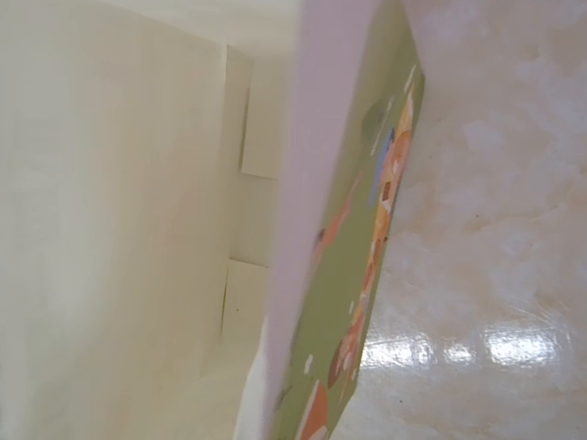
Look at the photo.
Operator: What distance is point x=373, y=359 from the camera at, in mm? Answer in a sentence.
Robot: Point x=373, y=359 is at a depth of 323 mm.
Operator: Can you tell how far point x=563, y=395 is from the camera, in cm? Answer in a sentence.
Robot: The estimated depth of point x=563, y=395 from the camera is 29.7 cm.
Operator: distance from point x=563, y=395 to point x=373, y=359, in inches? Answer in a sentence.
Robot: The direct distance between point x=563, y=395 and point x=373, y=359 works out to 4.5 in.
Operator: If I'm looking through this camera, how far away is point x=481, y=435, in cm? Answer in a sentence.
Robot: Along the camera's viewing axis, point x=481, y=435 is 31.4 cm out.
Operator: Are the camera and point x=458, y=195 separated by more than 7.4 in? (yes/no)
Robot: Yes.
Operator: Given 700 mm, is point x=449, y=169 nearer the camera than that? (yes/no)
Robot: Yes.
